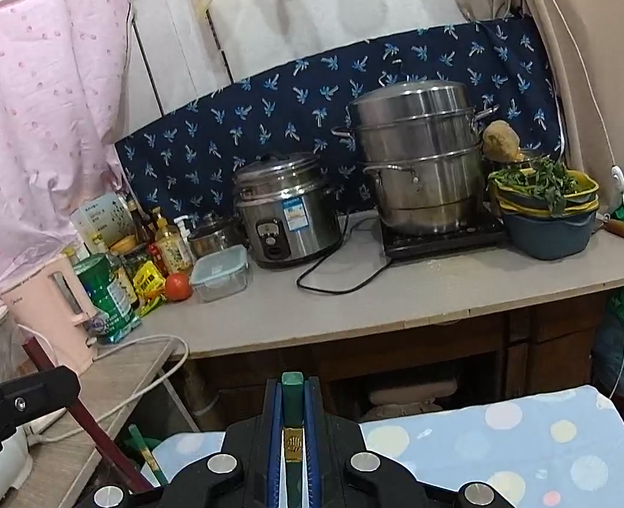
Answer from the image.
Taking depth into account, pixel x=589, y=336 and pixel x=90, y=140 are 1527 millimetres apart.
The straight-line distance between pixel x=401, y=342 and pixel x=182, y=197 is 904 millimetres.
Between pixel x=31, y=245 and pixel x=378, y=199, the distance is 893 millimetres.
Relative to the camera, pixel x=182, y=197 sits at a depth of 1236 millimetres.
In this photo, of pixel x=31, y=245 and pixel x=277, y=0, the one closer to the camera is pixel x=31, y=245.
